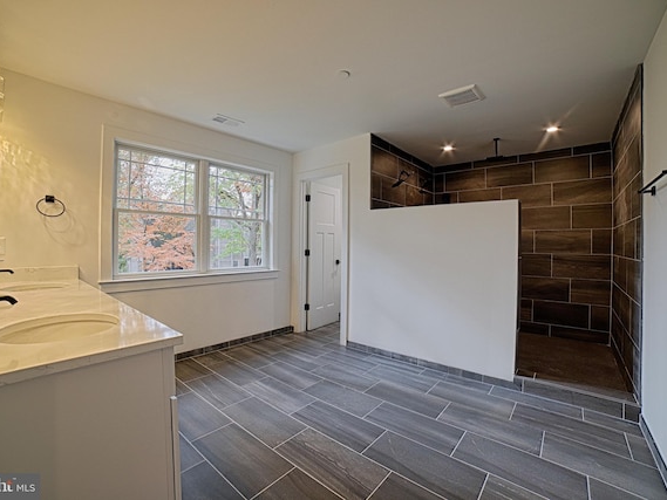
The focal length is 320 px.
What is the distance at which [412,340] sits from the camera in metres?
3.24

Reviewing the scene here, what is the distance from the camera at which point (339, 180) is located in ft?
16.1

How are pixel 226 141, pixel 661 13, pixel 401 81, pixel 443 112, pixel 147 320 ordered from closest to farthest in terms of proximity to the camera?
pixel 147 320 < pixel 661 13 < pixel 401 81 < pixel 443 112 < pixel 226 141

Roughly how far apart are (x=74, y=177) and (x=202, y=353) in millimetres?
2023

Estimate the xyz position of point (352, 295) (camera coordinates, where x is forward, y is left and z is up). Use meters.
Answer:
(3.72, -0.22, -0.54)

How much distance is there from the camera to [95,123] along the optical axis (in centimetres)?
270

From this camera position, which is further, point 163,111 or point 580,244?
point 580,244

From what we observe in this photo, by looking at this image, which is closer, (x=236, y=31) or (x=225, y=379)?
(x=236, y=31)

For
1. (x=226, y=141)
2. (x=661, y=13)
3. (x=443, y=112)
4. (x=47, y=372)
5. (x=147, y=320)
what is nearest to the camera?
(x=47, y=372)

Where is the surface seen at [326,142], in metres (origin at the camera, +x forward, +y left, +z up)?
(3.86, 0.08, 1.32)

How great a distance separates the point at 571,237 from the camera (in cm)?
386

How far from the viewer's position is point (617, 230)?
3.24m

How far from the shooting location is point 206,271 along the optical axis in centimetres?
354

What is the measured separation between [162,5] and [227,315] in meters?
2.88

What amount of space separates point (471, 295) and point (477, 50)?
1.92m

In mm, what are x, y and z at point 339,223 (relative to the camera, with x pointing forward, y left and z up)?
(4957, -93, 421)

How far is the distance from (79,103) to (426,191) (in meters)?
4.13

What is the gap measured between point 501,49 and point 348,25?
999 mm

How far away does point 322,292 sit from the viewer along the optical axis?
182 inches

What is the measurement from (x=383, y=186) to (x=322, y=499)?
3.04 metres

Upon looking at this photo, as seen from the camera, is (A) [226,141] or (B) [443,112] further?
(A) [226,141]

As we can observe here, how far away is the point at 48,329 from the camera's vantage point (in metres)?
1.38

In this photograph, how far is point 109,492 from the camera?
0.98 m
